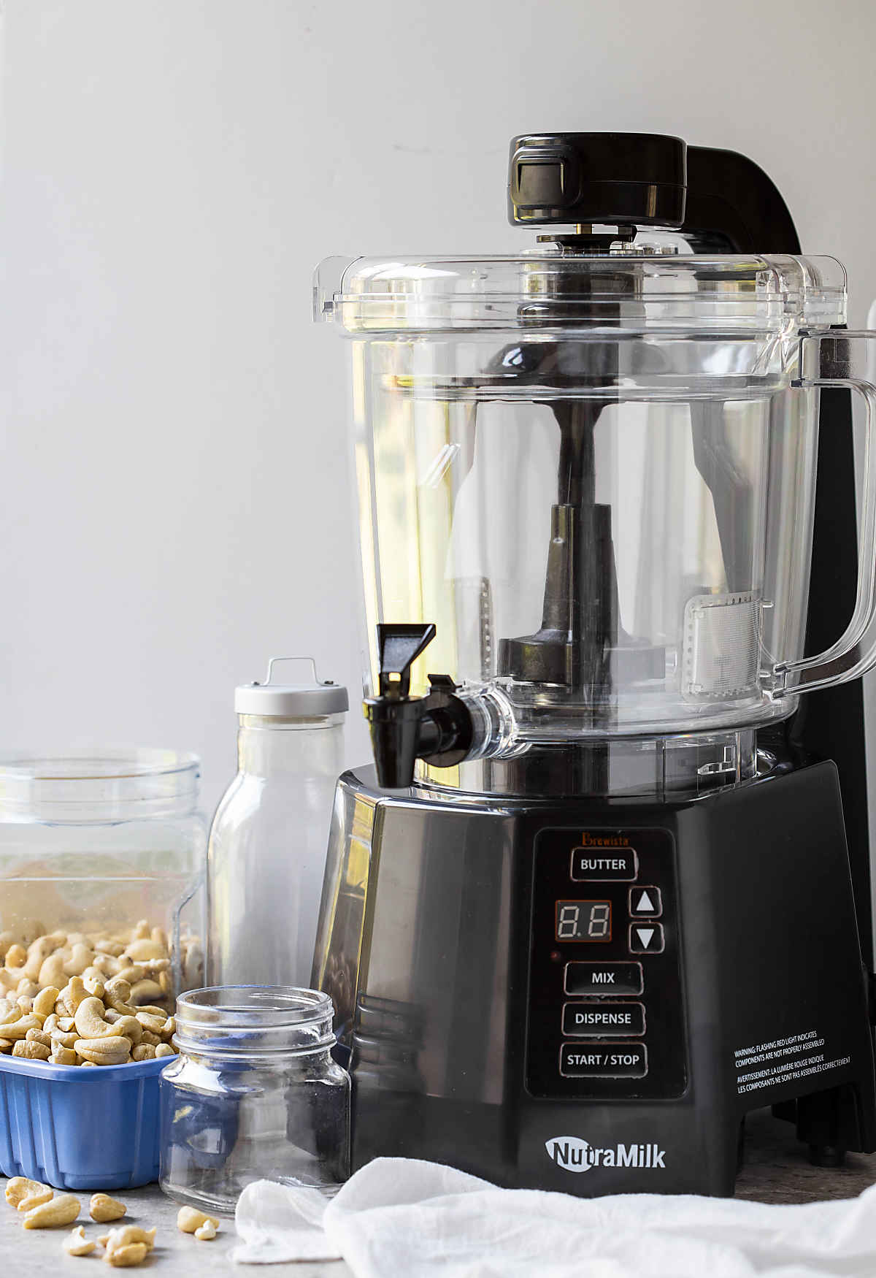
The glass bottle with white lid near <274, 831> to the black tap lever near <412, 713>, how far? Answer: 224 millimeters
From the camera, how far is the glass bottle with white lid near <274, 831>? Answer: 1073 millimeters
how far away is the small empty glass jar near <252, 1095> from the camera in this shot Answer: 948 millimeters
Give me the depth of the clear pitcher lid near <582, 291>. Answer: 935 millimeters
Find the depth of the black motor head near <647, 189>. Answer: 946 millimeters
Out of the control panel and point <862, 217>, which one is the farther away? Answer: Point <862, 217>
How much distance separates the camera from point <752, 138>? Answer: 1166 millimeters
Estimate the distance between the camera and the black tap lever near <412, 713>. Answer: 869 millimeters
